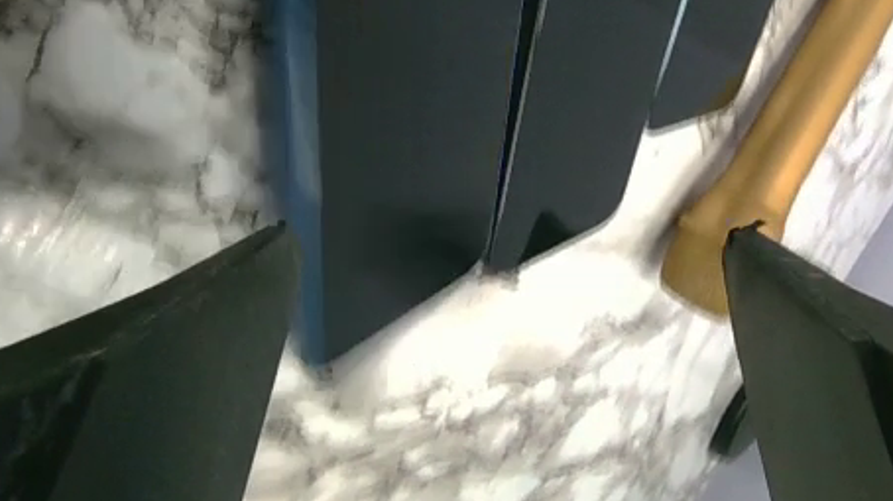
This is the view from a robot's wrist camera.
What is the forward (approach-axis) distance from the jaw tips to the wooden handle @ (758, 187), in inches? Around 5.0 inches
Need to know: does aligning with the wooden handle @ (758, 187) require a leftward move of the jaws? No
